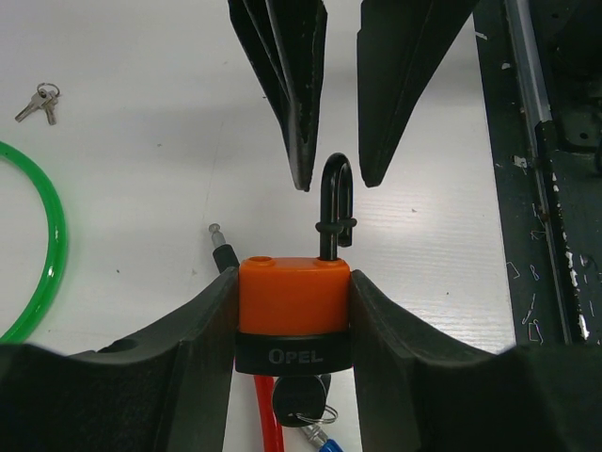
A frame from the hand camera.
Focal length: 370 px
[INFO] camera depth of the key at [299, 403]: 0.144 m
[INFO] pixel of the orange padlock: [293, 299]
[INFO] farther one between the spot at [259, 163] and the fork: not visible
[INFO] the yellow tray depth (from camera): yellow tray not found
